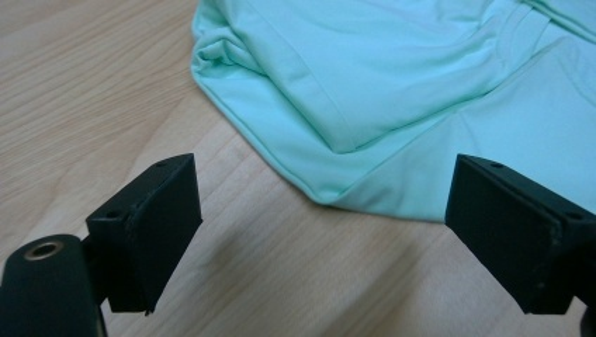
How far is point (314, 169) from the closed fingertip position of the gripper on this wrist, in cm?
1.4

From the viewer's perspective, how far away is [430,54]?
0.513 feet

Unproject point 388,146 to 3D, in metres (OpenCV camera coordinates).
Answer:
(0.039, -0.009, 0.131)

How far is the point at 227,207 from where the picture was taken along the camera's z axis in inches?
4.64

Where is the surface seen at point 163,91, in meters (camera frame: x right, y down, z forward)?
(-0.063, -0.036, 0.143)

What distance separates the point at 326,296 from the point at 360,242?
0.02 metres

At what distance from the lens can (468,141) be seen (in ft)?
0.43

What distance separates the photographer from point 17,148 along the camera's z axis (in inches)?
5.05

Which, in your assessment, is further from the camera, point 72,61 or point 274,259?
point 72,61

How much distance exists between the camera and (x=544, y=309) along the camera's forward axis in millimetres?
66

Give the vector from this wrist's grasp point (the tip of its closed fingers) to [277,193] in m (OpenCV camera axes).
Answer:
(-0.018, 0.008, 0.009)

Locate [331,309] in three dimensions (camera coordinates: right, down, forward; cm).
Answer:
(1.1, 4.7, 10.2)

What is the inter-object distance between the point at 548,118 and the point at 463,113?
0.132 feet

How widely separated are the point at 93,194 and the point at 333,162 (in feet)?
0.32

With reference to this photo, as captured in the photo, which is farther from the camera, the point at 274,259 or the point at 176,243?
the point at 274,259

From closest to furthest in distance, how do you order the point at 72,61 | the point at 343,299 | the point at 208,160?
the point at 343,299 < the point at 208,160 < the point at 72,61

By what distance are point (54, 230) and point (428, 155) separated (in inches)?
5.80

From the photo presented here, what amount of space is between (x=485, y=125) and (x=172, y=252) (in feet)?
0.45

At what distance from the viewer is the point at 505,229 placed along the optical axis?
0.239 feet

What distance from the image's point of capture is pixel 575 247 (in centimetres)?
6.1

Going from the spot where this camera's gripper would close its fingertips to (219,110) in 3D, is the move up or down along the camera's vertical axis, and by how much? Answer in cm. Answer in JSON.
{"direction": "up", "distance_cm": 2.9}

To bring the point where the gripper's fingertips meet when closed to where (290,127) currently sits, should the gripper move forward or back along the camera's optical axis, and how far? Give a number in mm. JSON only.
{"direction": "forward", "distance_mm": 23}

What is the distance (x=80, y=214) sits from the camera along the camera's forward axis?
11.6cm

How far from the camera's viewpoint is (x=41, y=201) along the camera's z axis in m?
0.12

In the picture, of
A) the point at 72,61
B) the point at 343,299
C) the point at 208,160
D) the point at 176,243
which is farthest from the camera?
the point at 72,61

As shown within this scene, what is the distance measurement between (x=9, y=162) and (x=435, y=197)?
0.568 ft
